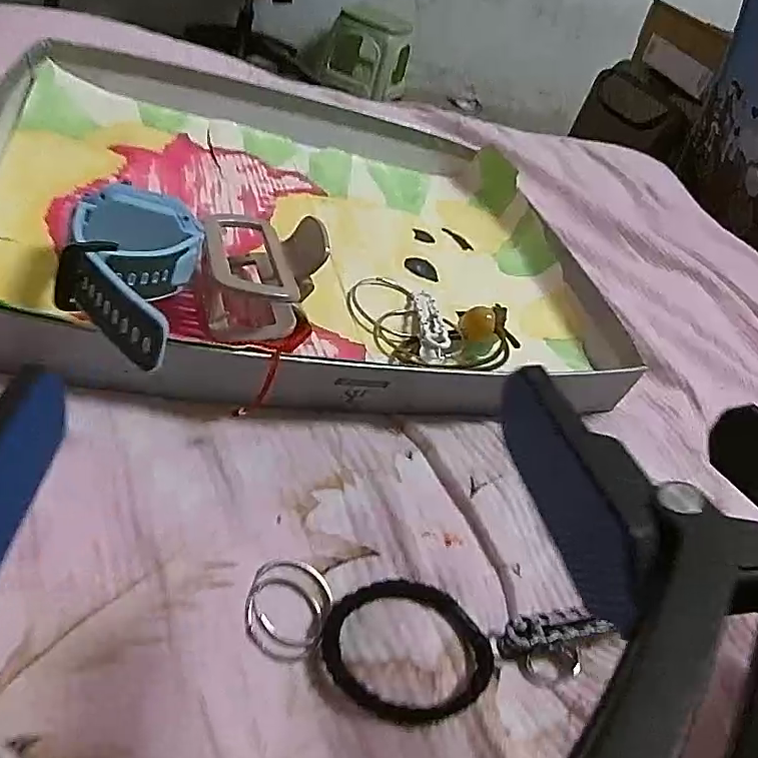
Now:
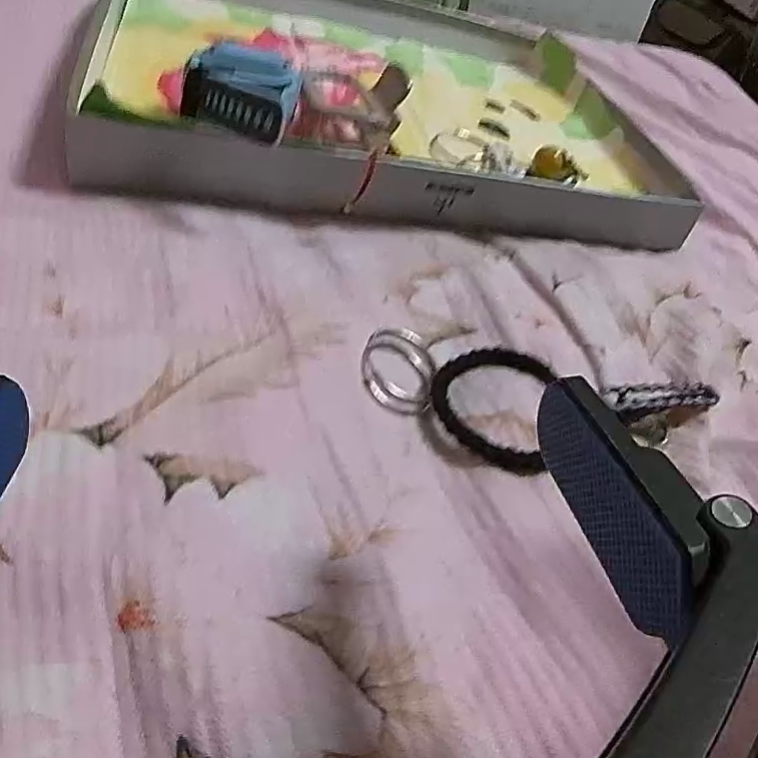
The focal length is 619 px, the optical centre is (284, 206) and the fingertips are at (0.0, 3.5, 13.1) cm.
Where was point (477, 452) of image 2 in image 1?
[366, 707]
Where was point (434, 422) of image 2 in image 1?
[322, 668]
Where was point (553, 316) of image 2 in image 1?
[466, 530]
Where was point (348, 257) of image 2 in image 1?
[241, 465]
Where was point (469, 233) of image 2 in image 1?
[380, 420]
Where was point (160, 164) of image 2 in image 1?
[33, 353]
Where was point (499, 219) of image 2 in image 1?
[415, 407]
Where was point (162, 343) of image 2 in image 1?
[22, 602]
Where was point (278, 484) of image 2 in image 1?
out of view
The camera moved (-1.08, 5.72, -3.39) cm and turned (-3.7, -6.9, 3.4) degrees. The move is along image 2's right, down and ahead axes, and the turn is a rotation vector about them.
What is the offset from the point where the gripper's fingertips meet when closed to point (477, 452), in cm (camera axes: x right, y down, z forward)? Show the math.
Match in image 1: (366, 707)
Lens distortion: too large to triangulate
Depth ≈ 17.0 cm
Right of the camera ≈ 5.8 cm
Down from the camera ≈ 7.4 cm
From the fingertips = (right, down, depth) − fingertips = (5.8, 7.4, 17.0) − (0.0, 3.5, 13.1) = (5.8, 3.9, 3.9) cm
Between the fingers? no
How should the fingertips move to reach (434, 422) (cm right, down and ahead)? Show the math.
Match in image 1: (322, 668)
Lens distortion: too large to triangulate
Depth ≈ 18.2 cm
Right of the camera ≈ 4.7 cm
Down from the camera ≈ 6.8 cm
From the fingertips = (right, down, depth) − fingertips = (4.7, 6.8, 18.2) − (0.0, 3.5, 13.1) = (4.7, 3.3, 5.1) cm
Between the fingers? no
